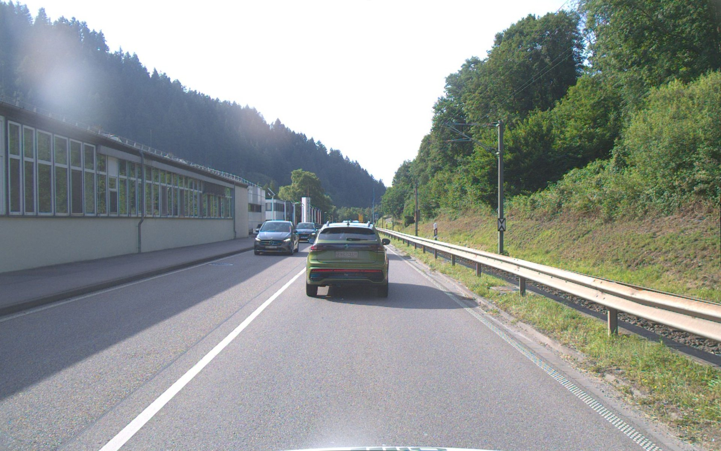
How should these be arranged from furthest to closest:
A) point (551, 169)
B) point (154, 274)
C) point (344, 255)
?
point (551, 169)
point (154, 274)
point (344, 255)

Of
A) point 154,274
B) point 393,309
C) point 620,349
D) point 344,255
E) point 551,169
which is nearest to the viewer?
point 620,349

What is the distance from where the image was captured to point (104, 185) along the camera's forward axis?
82.2 ft

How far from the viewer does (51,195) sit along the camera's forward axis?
17.8 meters

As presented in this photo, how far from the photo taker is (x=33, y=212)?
16893 millimetres

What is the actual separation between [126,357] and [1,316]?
156 inches

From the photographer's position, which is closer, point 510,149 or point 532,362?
point 532,362

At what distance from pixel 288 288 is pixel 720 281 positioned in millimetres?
12483

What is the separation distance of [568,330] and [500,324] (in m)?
1.60

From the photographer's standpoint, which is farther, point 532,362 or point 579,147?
point 579,147

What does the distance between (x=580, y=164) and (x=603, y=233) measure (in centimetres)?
2908

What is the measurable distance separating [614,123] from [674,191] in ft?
107

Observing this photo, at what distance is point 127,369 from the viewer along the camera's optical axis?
6.34 m

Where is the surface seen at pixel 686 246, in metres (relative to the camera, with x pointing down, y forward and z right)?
(0.86, 22.00, 11.60)

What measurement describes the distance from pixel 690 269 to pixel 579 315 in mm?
13143

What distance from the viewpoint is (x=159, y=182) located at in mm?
27915

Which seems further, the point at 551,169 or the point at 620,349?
the point at 551,169

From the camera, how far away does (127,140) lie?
82.0 ft

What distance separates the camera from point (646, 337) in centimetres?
720

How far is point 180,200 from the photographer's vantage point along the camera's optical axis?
31212 mm

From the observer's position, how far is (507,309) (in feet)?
34.4

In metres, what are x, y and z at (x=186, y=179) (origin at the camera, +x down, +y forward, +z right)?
(-2.20, 33.05, -9.78)

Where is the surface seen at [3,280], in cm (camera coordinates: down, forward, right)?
(130, 1396, -835)
